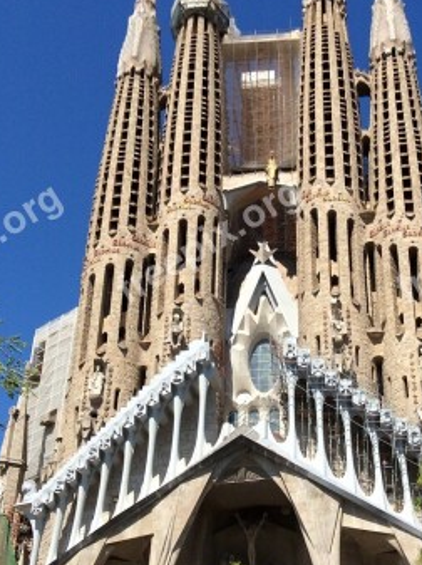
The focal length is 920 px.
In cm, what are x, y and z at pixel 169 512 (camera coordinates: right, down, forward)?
(-125, 703, 2819)

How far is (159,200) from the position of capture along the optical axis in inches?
1593

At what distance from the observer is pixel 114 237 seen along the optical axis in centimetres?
3864

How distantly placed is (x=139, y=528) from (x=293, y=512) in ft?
16.3

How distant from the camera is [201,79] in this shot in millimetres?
42166

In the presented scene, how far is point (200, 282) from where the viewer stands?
36.2m

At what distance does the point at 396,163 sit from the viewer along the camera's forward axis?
125 feet

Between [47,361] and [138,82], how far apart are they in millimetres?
16294

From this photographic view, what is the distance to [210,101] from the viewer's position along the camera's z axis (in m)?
41.8

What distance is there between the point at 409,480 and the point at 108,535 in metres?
9.72

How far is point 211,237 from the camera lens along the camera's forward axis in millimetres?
37845

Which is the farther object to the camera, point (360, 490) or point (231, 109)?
point (231, 109)

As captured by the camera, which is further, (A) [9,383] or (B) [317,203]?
(B) [317,203]

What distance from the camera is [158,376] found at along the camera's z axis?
31264 mm

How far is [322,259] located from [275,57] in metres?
17.5

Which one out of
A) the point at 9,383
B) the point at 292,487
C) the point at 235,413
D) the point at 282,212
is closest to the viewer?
the point at 9,383

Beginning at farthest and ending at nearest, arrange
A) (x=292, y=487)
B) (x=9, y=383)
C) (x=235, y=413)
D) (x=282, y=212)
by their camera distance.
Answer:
(x=282, y=212), (x=235, y=413), (x=292, y=487), (x=9, y=383)

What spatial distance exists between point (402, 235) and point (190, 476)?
13620 millimetres

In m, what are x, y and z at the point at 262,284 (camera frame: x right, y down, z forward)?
(2.11, 0.07, 37.98)

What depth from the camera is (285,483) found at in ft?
90.4

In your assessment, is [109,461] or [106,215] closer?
[109,461]

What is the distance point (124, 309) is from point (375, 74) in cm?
1601

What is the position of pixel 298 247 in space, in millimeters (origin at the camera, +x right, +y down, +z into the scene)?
(3612, -1443, 37754)
